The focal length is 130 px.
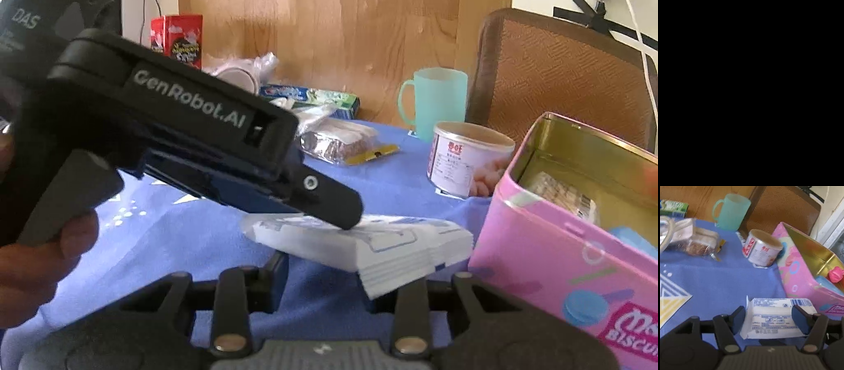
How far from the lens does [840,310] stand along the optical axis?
0.828 feet

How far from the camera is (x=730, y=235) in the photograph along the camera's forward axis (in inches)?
13.44

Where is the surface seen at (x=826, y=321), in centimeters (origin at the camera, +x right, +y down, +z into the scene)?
(5.2, 3.2, 8.0)

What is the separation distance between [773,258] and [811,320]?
21.0 centimetres

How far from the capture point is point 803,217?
1.621ft

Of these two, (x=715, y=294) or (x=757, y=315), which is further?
(x=715, y=294)

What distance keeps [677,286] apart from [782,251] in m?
0.248

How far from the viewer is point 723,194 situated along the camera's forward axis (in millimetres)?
369

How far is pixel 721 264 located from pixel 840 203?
2.267 ft

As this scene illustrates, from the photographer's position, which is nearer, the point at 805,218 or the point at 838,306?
the point at 838,306

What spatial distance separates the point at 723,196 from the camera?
0.376 meters

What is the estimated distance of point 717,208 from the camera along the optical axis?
0.341m

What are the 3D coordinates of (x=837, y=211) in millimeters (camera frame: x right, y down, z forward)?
(439, -360, 529)

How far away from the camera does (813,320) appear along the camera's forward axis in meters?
0.095

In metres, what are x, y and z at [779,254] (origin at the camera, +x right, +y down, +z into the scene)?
(0.069, -0.059, 0.327)

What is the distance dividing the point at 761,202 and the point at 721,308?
38.6cm

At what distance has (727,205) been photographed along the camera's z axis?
0.324m

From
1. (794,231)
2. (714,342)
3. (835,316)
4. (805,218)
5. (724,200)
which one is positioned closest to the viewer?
(714,342)

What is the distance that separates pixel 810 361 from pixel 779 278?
9.39 inches

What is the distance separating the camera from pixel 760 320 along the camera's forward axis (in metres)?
0.133

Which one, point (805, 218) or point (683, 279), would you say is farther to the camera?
point (805, 218)

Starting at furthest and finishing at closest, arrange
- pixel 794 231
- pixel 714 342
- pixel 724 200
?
pixel 794 231
pixel 724 200
pixel 714 342

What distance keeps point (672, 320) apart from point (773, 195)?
45.8cm
